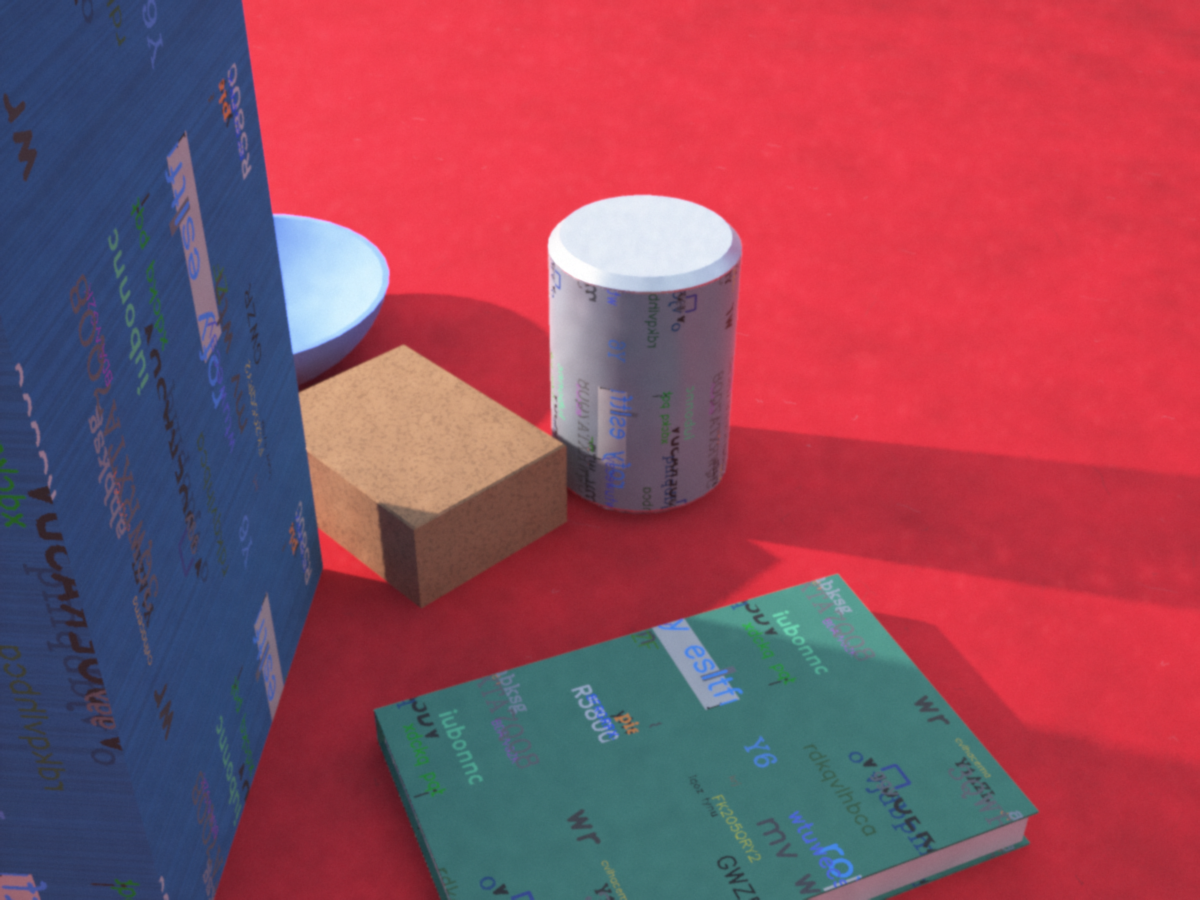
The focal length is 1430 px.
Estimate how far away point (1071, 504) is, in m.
0.589
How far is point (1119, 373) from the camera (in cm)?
67.0
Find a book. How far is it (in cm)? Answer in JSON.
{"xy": [703, 766], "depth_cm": 45.4}
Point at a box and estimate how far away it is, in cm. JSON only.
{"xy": [427, 473], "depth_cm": 53.9}
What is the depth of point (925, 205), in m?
0.810
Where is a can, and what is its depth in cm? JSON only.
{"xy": [643, 350], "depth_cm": 53.2}
